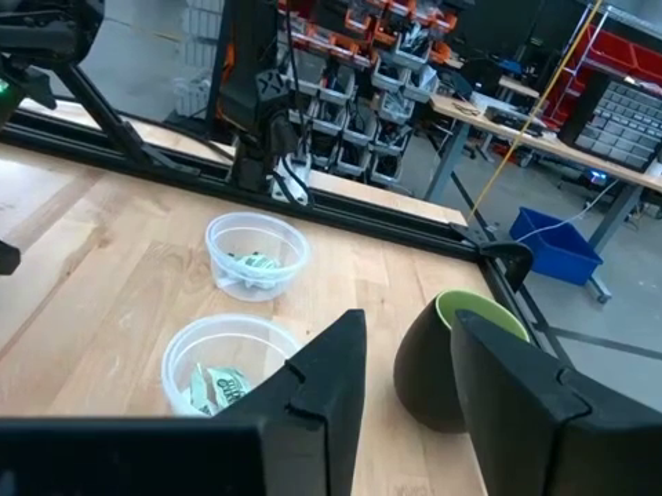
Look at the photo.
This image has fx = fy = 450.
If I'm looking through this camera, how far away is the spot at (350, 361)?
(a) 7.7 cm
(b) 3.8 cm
a
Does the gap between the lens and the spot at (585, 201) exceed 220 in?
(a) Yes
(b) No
b
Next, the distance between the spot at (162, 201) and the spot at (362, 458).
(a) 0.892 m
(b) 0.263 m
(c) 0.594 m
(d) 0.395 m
d
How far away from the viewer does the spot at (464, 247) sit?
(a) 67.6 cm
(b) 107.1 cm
a
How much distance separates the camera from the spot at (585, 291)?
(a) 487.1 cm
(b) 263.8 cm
b
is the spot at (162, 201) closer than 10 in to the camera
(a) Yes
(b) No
b
